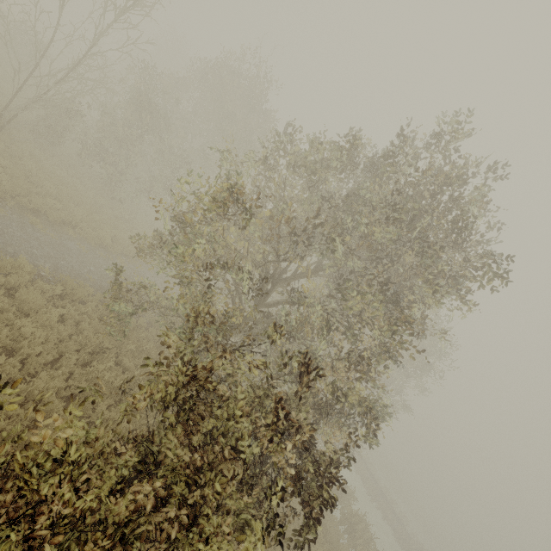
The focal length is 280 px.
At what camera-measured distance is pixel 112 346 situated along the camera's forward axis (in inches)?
379

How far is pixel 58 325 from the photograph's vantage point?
27.9 ft

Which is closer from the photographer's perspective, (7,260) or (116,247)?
(7,260)

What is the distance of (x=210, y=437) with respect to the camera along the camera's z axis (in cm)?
453

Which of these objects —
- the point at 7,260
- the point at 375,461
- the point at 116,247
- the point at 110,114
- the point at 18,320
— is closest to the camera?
the point at 18,320

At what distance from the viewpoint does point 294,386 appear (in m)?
7.71

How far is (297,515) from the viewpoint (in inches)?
231

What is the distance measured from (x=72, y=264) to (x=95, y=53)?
936 centimetres

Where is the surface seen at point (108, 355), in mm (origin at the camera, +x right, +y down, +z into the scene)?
(-5513, 2635, 9117)

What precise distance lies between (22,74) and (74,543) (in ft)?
92.0

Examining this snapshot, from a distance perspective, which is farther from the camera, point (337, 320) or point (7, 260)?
point (7, 260)

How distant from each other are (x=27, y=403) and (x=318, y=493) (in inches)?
268

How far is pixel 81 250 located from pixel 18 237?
2913 mm

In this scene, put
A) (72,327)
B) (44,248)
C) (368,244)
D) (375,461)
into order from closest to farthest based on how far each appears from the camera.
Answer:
(368,244) < (72,327) < (44,248) < (375,461)

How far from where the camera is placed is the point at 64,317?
9.36 metres

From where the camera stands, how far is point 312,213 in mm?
9852

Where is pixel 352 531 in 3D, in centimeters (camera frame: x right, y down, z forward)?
(514, 1708, 1838)

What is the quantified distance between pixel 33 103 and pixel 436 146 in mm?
15484

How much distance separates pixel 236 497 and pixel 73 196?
16.5 meters

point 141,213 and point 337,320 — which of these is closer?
point 337,320

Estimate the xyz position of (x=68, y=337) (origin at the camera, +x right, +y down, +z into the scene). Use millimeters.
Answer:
(-6517, 1965, 8672)

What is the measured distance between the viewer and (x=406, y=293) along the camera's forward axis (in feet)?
20.1
